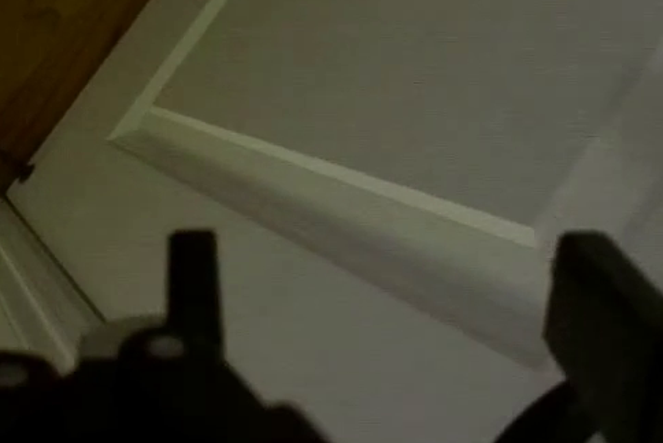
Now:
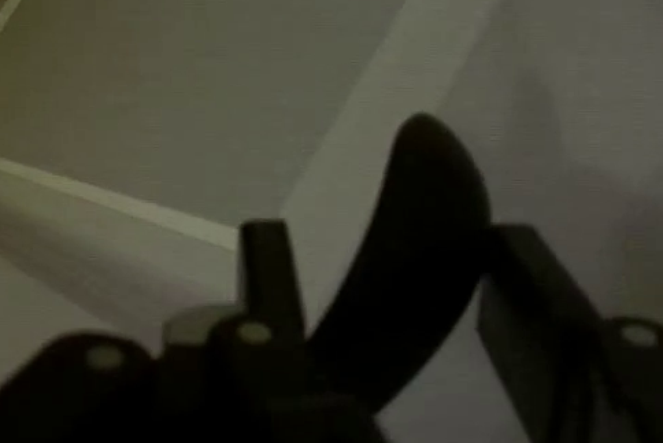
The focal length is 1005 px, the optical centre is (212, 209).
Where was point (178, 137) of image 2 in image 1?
[431, 133]
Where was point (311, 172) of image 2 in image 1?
[571, 175]
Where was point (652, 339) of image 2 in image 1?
on the gripper
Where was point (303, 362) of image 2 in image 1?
on the gripper
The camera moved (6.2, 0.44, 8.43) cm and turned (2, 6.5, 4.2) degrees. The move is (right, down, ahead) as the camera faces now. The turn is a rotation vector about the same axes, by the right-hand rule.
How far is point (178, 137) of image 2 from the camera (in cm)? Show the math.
In image 1: (431, 133)
Lens distortion: small
With the camera's turn undone = (431, 133) rotated by (-2, -6.5, -4.2) degrees = (309, 158)
Shift in x = 309 - 178 = 131 px
Pixels from centre = 309 - 212 = 97 px
Depth = (focal length * move right - pixels from centre * move ahead) / shift = (1005 * 6.2 - 97 * 8.43) / 131 = (6231 - 817.71) / 131 = 5413.29 / 131 = 41.3 cm
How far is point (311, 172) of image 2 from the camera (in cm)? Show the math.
In image 1: (571, 175)
Lens distortion: small
With the camera's turn undone = (571, 175) rotated by (-2, -6.5, -4.2) degrees = (445, 189)
Shift in x = 445 - 311 = 134 px
Pixels from centre = 445 - 212 = 233 px
Depth = (focal length * move right - pixels from centre * move ahead) / shift = (1005 * 6.2 - 233 * 8.43) / 134 = (6231 - 1964.19) / 134 = 4266.81 / 134 = 31.8 cm
